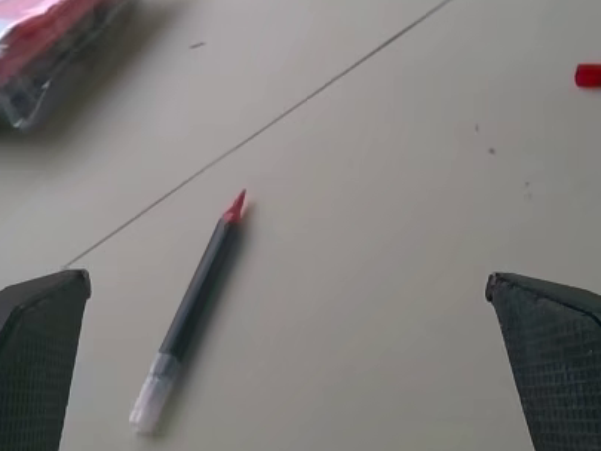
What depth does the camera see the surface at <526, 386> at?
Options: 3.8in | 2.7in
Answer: 3.8in
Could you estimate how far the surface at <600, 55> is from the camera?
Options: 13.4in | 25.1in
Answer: 13.4in
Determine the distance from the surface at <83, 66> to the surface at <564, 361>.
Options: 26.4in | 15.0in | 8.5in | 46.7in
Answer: 15.0in
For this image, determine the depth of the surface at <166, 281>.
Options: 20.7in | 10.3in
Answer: 10.3in
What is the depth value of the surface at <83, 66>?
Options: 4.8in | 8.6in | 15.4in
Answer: 15.4in
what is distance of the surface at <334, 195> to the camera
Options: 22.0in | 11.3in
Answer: 11.3in
